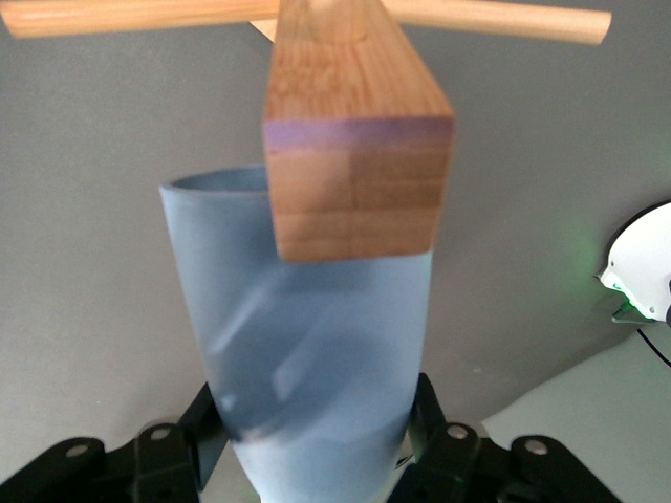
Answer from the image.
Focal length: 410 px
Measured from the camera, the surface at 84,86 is 0.373 meters away.
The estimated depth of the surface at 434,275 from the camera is 0.572 meters.
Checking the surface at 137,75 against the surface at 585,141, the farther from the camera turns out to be the surface at 585,141.
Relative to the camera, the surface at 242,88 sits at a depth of 0.383 meters.
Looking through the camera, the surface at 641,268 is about 0.498 meters away.
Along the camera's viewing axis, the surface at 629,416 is 0.676 meters out.
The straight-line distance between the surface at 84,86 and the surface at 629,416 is 0.897 meters.
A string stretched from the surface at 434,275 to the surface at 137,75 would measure 0.425 meters.
